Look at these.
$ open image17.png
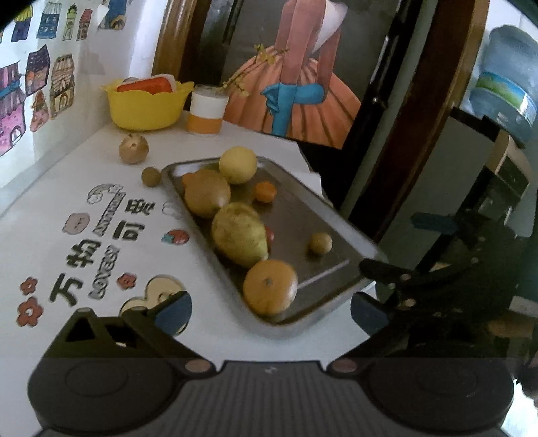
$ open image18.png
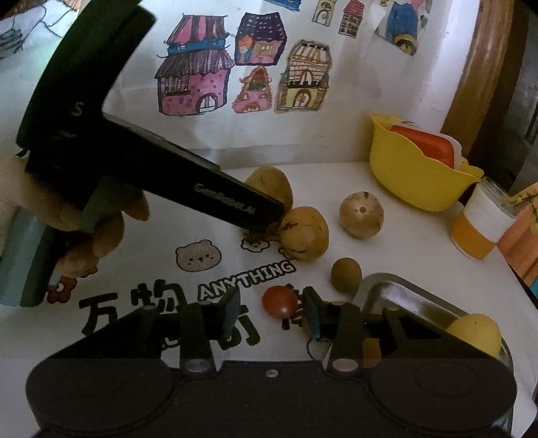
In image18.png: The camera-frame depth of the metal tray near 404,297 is 8 inches.
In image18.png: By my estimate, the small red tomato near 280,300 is 7 inches from the camera.
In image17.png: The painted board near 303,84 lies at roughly 32 inches from the camera.
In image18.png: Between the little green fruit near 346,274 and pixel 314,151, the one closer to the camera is the little green fruit near 346,274.
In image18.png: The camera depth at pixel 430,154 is 12 inches.
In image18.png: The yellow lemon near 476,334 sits 5 inches from the camera.
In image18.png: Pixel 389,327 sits 3 inches from the camera.
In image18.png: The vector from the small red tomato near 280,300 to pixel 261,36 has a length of 10 inches.
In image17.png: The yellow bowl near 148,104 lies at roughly 15 inches from the camera.
